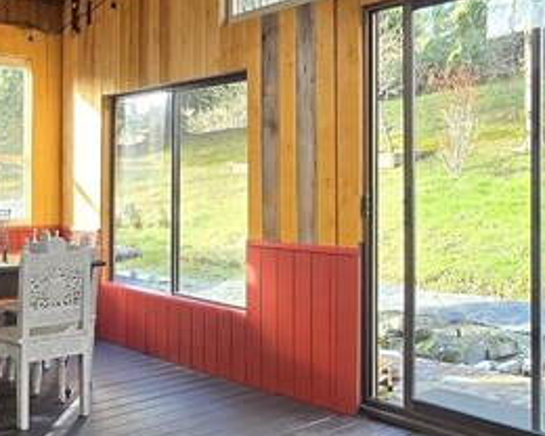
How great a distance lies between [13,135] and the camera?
260 inches

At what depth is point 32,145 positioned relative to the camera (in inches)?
263

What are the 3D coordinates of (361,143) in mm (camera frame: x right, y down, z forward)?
(508, -427, 3985)

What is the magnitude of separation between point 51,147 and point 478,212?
456 cm

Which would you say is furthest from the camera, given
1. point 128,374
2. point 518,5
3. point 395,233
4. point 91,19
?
point 91,19

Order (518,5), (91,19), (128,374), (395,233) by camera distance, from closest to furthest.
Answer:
(518,5) → (395,233) → (128,374) → (91,19)

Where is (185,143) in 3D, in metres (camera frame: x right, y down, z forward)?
(-0.67, -0.59, 5.47)

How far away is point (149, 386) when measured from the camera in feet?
15.5

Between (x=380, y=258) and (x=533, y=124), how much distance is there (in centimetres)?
117

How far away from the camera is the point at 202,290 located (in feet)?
17.5

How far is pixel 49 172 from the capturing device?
677 centimetres

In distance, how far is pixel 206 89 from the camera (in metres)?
5.27

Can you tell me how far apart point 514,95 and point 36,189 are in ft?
15.6

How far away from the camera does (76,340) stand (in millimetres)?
4053

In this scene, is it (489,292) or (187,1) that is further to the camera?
(187,1)

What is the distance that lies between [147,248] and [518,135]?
3.42 meters

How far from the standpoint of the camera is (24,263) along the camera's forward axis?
12.4 ft

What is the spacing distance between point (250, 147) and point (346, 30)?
1.09m

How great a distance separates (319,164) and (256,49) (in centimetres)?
99

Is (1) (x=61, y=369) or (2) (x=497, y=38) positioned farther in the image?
(1) (x=61, y=369)

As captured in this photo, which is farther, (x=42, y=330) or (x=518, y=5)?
(x=42, y=330)

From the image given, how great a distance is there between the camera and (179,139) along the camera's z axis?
5.52 meters

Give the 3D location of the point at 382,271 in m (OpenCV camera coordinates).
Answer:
(0.63, 0.30, 4.03)
